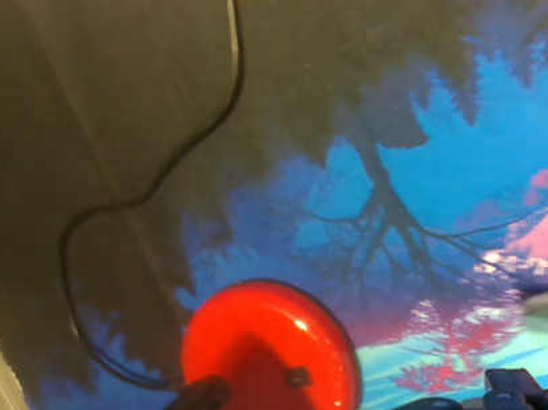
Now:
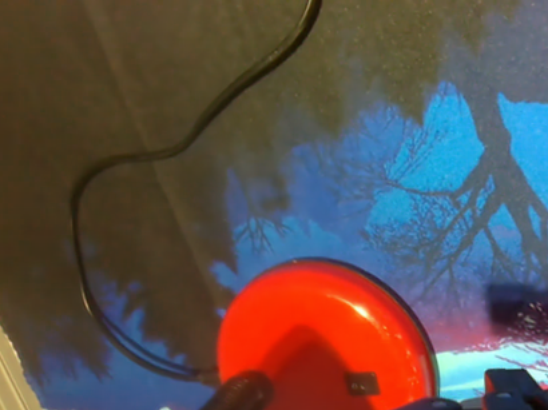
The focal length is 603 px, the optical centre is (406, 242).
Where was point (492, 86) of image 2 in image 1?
[371, 138]
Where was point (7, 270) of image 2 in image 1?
[8, 309]
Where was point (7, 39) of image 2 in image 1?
[3, 120]
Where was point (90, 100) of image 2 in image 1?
[71, 165]
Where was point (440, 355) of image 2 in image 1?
[360, 350]
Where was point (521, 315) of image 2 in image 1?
[415, 312]
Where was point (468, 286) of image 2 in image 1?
[374, 292]
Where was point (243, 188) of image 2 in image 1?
[196, 227]
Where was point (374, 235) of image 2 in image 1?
[300, 257]
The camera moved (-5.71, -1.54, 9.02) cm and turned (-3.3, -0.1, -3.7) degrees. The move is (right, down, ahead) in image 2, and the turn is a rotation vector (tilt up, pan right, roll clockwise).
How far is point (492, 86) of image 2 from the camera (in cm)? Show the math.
Same point in image 1: (371, 138)
Lens distortion: small
With the camera's turn undone = (371, 138) rotated by (3.3, 0.1, 3.7) degrees = (380, 100)
Shift in x = 380 − 492 = -112 px
Pixels from centre = 380 − 406 = -26 px
Depth = (focal length × move right − pixels from centre × move ahead) / shift = (603 × (-5.71) − (-26) × 9.02) / (-112) = (-3443.13 − (-234.52)) / (-112) = -3208.61 / (-112) = 28.6 cm
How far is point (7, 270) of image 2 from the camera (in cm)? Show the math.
Same point in image 1: (8, 309)
Lens distortion: small
With the camera's turn undone = (8, 309) rotated by (3.3, 0.1, 3.7) degrees = (9, 248)
Shift in y = 248 − 270 = -22 px
Pixels from centre = 248 − 242 = 6 px
Depth = (focal length × move down − pixels from centre × move ahead) / shift = (603 × (-1.54) − 6 × 9.02) / (-22) = (-928.62 − 54.12) / (-22) = -982.74 / (-22) = 44.7 cm
